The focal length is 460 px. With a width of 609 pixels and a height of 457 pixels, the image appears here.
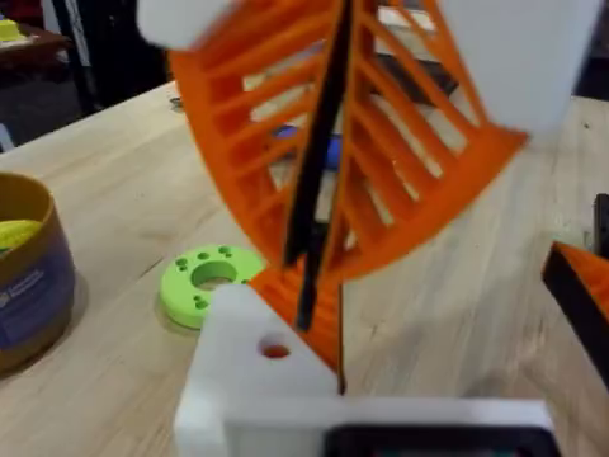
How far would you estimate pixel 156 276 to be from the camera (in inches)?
16.61

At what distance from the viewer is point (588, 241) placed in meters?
0.470

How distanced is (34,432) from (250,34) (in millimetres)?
298

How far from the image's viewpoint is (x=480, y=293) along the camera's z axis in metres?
0.405

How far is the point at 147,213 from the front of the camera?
503 mm

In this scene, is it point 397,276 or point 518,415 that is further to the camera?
point 397,276

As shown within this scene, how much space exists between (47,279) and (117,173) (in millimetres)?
266

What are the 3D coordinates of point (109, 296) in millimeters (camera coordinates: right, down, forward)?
(-164, 57, 401)

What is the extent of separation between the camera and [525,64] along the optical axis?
0.310 ft

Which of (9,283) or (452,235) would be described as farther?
(452,235)

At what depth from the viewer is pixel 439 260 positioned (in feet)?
1.453

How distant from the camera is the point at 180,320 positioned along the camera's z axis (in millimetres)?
368

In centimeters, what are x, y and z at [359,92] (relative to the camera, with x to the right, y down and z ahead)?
(1.4, -3.4, 11.5)

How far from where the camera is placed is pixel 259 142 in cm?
13.2

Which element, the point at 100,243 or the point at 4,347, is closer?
the point at 4,347

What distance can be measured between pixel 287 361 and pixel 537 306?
318mm

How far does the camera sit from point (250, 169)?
0.431 ft

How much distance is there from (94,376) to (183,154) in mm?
347

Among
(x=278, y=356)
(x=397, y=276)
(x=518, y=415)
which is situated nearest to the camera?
(x=518, y=415)

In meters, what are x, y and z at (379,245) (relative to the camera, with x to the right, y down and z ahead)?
(0.021, 0.005, 0.124)

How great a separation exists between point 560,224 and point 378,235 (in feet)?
1.494

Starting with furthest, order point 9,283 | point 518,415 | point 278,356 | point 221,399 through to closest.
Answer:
point 9,283 → point 278,356 → point 221,399 → point 518,415

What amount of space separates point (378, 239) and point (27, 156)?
0.611m
